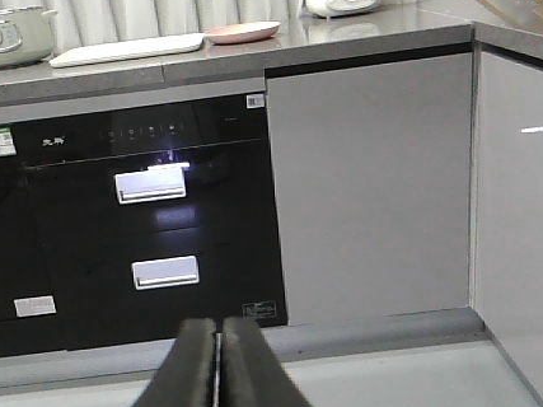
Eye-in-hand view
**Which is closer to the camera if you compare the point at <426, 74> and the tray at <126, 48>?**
point at <426, 74>

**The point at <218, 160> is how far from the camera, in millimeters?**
1485

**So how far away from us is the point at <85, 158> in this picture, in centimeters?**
145

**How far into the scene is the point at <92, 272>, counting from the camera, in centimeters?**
157

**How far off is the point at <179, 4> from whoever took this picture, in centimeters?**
194

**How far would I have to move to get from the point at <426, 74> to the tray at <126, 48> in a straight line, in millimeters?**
799

